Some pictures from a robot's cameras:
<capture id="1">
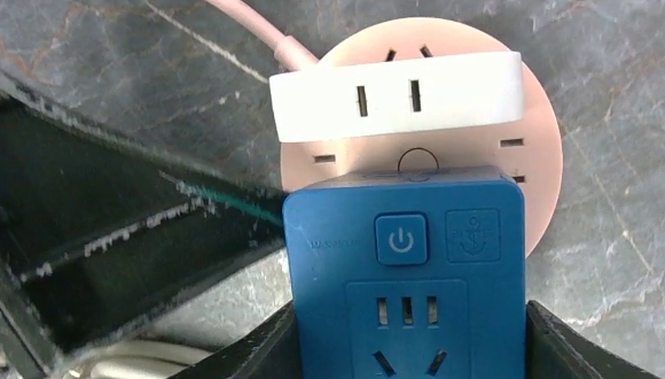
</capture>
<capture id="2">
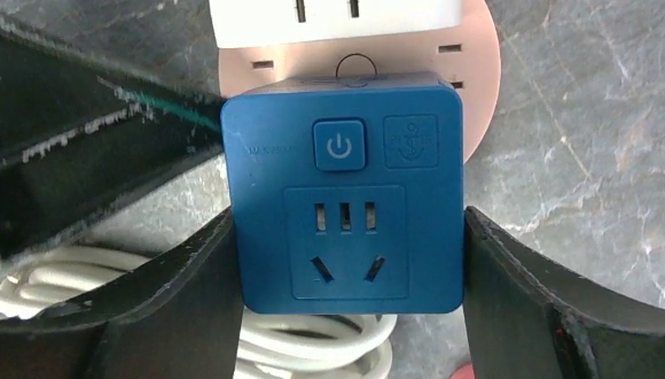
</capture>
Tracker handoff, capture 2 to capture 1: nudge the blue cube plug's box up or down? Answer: Down.
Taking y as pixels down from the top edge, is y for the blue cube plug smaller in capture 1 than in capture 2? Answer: No.
